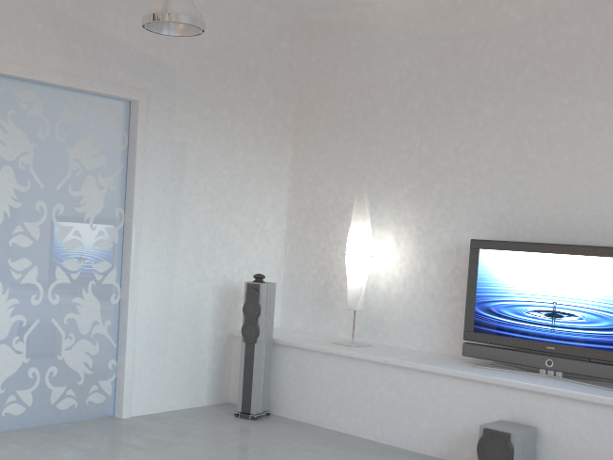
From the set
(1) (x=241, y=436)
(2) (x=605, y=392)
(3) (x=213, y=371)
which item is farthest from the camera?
(3) (x=213, y=371)

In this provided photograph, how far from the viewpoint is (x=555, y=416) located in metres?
5.36

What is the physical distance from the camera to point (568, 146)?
6.04m

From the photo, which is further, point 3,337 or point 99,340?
point 99,340

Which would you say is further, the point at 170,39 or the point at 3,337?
the point at 170,39

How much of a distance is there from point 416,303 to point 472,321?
0.70 m

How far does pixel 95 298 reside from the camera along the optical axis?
630cm

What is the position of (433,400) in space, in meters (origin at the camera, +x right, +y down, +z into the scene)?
(0.91, 1.22, 5.95)

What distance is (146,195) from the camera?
257 inches

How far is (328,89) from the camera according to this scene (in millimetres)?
7505

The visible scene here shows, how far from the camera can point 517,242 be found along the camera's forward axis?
598cm

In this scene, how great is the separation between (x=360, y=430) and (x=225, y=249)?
6.41 feet

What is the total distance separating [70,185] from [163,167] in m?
0.82

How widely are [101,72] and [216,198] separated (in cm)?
149

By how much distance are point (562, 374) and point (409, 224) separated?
5.66ft

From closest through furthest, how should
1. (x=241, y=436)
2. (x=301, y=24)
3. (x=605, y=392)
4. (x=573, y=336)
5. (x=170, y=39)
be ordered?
(x=605, y=392) < (x=573, y=336) < (x=241, y=436) < (x=170, y=39) < (x=301, y=24)

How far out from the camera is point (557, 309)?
576 cm

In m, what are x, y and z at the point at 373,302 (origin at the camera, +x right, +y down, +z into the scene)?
(0.57, 0.61, 7.07)

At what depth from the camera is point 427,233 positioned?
676 cm

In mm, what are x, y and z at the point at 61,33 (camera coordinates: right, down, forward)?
(-1728, -1384, 5895)

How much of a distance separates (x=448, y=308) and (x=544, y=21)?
7.33ft

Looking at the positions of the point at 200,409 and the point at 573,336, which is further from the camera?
the point at 200,409

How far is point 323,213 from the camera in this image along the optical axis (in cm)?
747
